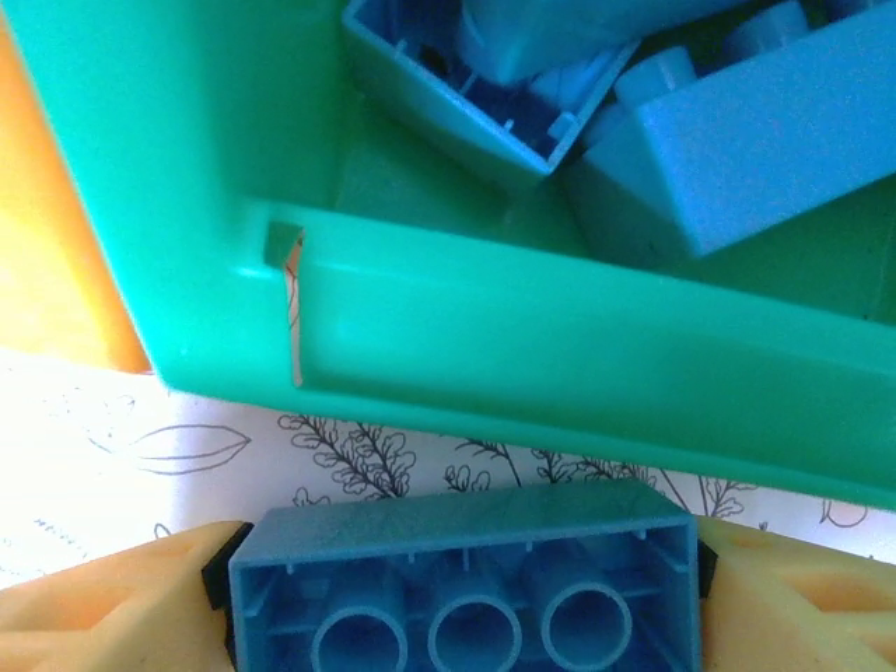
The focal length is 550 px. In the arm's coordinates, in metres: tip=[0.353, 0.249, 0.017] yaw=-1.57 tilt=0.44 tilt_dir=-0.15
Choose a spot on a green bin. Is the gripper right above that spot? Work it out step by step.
Green bin: at (588, 352)
Going straight down, the gripper lands at: (459, 543)
Offset right in the picture ≈ 0.010 m
Offset up in the picture ≈ 0.034 m
Picture right, in the arm's axes = (cos(yaw), sin(yaw)) = (cos(-1.57), sin(-1.57)) = (0.001, -1.000)
Picture up, in the arm's axes = (-sin(yaw), cos(yaw)) = (1.000, 0.001)
Move = offset right × picture right + offset up × picture up = 0.010 × (0.001, -1.000) + 0.034 × (1.000, 0.001) = (0.034, -0.010) m
Goal = tip + move = (0.353, 0.249) + (0.034, -0.010) = (0.387, 0.239) m
Length of the move = √(0.034² + (-0.010)²) = 0.035 m
Lined up (within 0.02 m)? 0.035 ≥ 0.02, so no
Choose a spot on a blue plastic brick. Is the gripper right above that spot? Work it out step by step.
Blue plastic brick: at (462, 538)
Going straight down, the gripper lands at: (459, 543)
Offset right in the picture ≈ -0.001 m
Offset up in the picture ≈ 0.009 m
Picture right, in the arm's axes = (cos(yaw), sin(yaw)) = (cos(-1.57), sin(-1.57)) = (0.001, -1.000)
Picture up, in the arm's axes = (-sin(yaw), cos(yaw)) = (1.000, 0.001)
Move = offset right × picture right + offset up × picture up = -0.001 × (0.001, -1.000) + 0.009 × (1.000, 0.001) = (0.009, 0.001) m
Goal = tip + move = (0.353, 0.249) + (0.009, 0.001) = (0.362, 0.250) m
Length of the move = √(0.009² + 0.001²) = 0.009 m
Lined up (within 0.02 m)? 0.009 < 0.02, so yes
